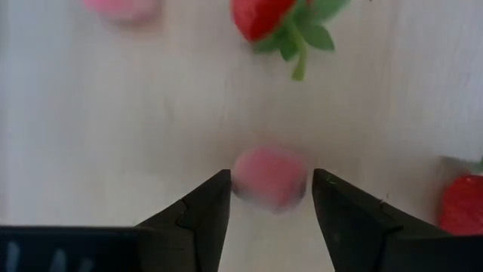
| depth order the red strawberry vs the pale pink berry - farther | the pale pink berry |
| Euclidean distance the red strawberry seen at (259, 15) to the pale pink berry seen at (269, 175) | 6 cm |
| the pale pink berry span across | 3 cm |
